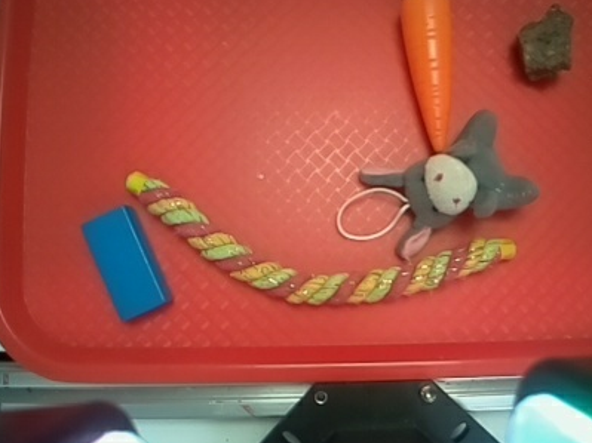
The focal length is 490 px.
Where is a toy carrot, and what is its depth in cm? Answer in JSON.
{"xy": [428, 46], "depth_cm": 27.7}
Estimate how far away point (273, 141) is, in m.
0.292
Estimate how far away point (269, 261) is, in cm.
28.8
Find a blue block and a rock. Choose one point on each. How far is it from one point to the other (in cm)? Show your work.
Blue block: pixel (125, 264), depth ≈ 27.8 cm
Rock: pixel (546, 46), depth ≈ 27.4 cm
Offset in the image plane ≈ 27.2 cm
Depth offset = 27.8 - 27.4 = 0.4 cm
Distance = √(offset in the image plane² + depth offset²) = √(27.2² + 0.4²) = 27.2 cm
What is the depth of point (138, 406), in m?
0.284
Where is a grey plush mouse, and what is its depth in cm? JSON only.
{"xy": [459, 182], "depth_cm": 25.4}
